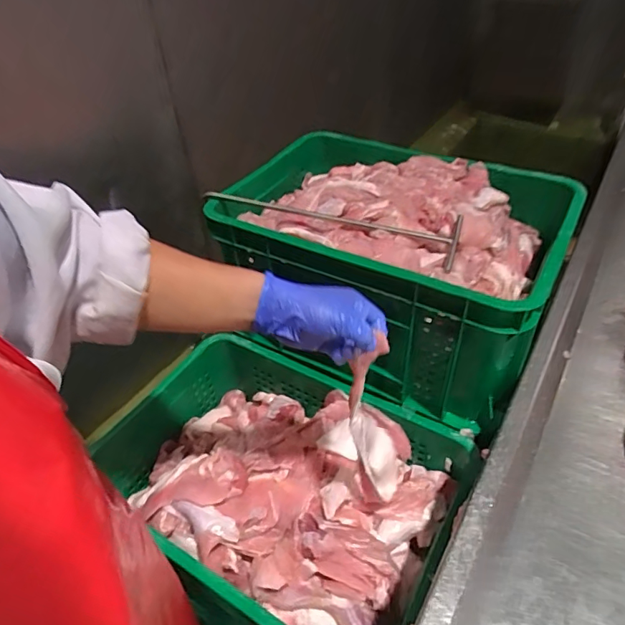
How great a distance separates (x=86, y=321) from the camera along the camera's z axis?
1.413ft

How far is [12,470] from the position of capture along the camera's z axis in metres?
0.22

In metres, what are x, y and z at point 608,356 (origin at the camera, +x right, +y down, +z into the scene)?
(0.447, 0.066, 0.721)

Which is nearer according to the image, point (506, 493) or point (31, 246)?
point (31, 246)

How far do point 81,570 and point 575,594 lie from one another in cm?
48.0

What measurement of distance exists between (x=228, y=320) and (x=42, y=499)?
28.5cm

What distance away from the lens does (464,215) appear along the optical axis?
28.71 inches

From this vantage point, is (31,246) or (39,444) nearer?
(39,444)

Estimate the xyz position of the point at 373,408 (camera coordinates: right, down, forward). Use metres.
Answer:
(0.097, 0.153, 0.765)

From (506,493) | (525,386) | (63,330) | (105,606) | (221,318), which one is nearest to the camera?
(105,606)

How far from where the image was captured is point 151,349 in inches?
42.65

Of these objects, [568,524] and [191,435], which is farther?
[191,435]

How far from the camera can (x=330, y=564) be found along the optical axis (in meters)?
0.65

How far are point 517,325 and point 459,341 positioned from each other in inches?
3.73

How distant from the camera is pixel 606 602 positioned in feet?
1.57

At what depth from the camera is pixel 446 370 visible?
2.258 feet

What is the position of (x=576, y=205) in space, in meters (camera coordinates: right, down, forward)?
(0.385, -0.156, 0.697)

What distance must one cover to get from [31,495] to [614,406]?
69.6cm

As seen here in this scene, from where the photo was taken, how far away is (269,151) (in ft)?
3.48

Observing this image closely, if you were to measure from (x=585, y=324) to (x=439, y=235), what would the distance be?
0.920 feet

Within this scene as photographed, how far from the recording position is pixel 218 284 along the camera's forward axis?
49.3 cm

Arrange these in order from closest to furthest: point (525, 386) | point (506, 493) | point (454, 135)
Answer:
point (506, 493)
point (525, 386)
point (454, 135)

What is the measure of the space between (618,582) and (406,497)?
279mm
